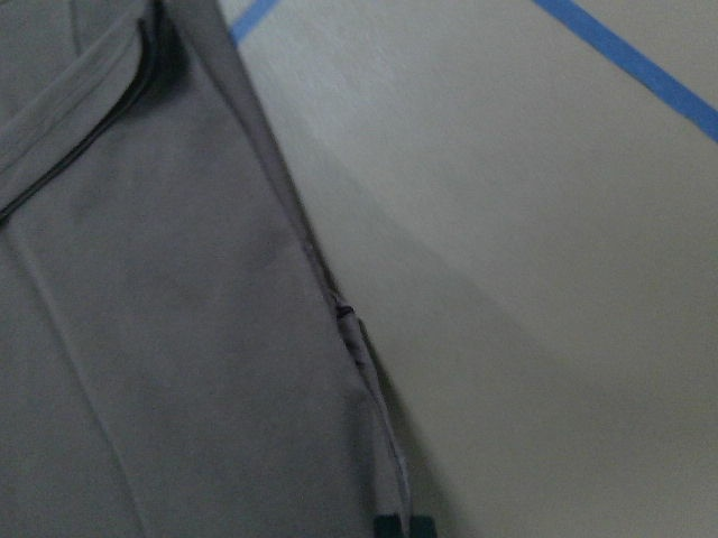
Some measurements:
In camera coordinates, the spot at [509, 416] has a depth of 0.21 metres.
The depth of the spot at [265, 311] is 0.24 metres.
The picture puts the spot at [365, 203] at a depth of 0.23 metres.
